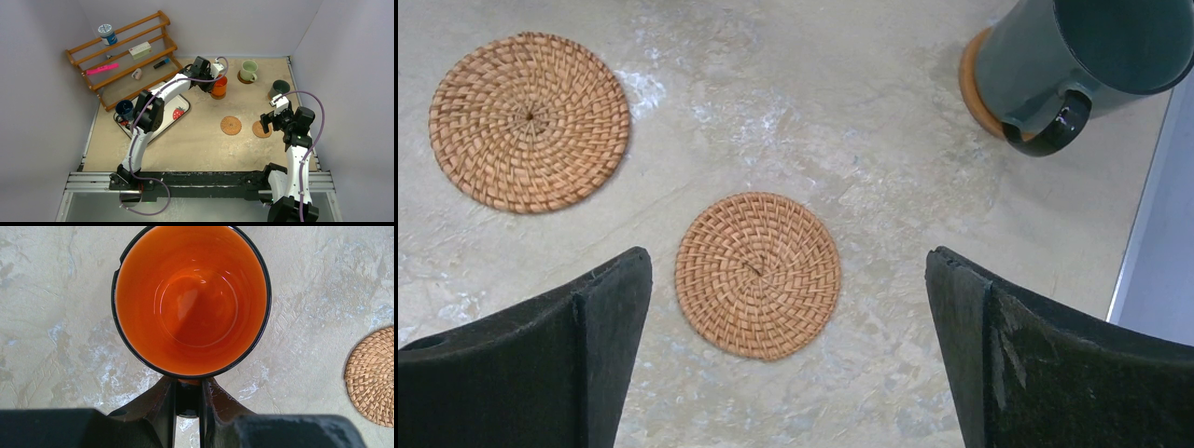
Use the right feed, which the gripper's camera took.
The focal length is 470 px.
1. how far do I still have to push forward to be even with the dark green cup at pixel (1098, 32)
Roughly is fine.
About 0.20 metres, forward only.
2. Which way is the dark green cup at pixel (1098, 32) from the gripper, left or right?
The answer is right.
